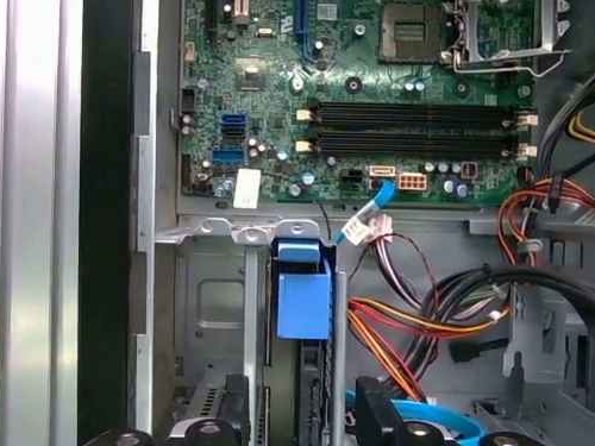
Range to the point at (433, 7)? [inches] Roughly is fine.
13 in

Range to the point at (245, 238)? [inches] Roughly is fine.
7 in

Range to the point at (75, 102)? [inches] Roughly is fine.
13 in

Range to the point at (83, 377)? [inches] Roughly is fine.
7 in

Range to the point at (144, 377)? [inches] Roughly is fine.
7 in

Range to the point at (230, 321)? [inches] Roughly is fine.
13 in

